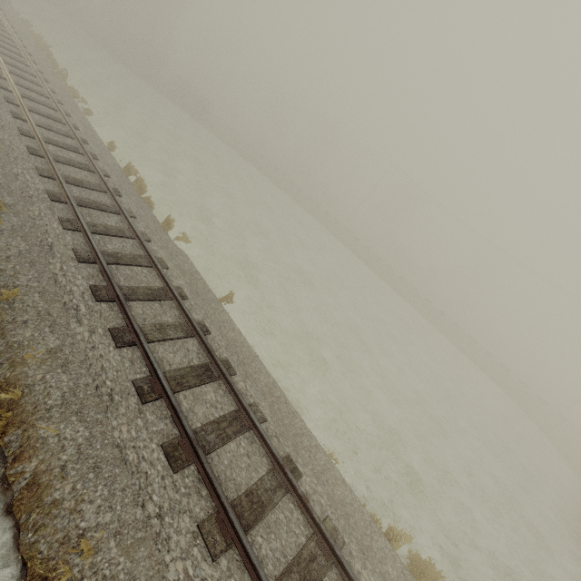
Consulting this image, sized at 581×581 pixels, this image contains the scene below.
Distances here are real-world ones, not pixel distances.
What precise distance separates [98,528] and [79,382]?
2.41m

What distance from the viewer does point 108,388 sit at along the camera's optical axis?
552 centimetres

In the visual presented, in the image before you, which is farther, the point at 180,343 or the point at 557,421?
the point at 557,421

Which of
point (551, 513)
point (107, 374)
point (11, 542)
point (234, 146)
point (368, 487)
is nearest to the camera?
point (11, 542)

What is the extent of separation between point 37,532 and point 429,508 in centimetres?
1070

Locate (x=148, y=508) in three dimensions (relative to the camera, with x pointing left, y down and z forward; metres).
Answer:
(2.22, 3.41, 4.54)

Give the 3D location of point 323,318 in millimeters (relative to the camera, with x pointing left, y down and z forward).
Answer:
(-1927, 1610, 16891)

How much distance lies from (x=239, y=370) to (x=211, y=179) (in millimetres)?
21816

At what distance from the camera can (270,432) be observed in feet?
22.5

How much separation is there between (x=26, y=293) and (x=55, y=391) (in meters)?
2.48

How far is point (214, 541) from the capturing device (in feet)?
15.0

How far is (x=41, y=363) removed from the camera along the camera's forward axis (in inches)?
208

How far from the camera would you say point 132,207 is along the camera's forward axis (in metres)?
11.0

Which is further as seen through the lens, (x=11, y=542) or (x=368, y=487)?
(x=368, y=487)

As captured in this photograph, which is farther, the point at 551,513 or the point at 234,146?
the point at 234,146

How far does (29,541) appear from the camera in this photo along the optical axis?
12.8 feet

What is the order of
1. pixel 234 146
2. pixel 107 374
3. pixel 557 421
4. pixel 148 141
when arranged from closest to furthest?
pixel 107 374, pixel 148 141, pixel 557 421, pixel 234 146

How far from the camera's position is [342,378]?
1305 cm

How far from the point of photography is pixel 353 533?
6266mm

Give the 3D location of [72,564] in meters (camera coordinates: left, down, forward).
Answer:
(2.84, 3.57, 3.79)

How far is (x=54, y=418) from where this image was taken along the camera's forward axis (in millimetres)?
4777

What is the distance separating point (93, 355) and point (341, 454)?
775 cm
